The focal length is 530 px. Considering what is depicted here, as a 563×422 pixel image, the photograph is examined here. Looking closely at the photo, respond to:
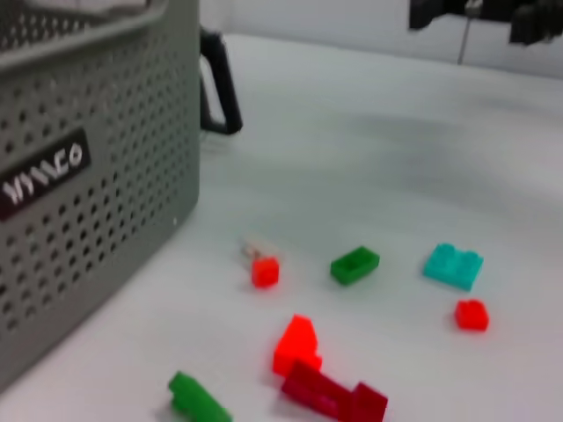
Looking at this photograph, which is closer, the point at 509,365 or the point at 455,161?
the point at 509,365

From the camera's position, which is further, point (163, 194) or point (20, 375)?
point (163, 194)

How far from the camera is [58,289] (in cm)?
27.1

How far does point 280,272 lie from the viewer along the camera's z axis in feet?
1.17

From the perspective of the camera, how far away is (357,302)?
333 mm

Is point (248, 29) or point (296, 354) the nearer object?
point (296, 354)

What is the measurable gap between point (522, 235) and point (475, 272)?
0.274 ft

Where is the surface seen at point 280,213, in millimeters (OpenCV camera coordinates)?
(3, -1, 422)

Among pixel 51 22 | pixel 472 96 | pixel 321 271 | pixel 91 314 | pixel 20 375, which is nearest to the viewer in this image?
pixel 20 375

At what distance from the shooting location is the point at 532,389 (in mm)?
280

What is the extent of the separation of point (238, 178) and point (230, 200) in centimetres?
3.8

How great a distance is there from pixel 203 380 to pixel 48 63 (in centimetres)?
16.7

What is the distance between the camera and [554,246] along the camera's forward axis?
0.40 metres

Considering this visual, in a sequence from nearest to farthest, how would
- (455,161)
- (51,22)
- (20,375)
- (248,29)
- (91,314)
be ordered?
(20,375), (91,314), (51,22), (455,161), (248,29)

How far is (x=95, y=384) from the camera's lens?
0.889 feet

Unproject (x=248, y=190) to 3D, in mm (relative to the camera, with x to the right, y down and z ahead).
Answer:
(-24, -21, 453)

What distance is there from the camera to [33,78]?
0.22 metres

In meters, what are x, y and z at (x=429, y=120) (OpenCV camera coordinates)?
(0.175, -0.108, 0.613)

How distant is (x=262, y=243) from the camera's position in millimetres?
369

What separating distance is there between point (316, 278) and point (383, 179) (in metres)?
0.16

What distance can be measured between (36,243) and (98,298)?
0.07m

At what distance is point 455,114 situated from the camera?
631 mm

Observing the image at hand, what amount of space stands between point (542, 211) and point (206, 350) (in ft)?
1.00
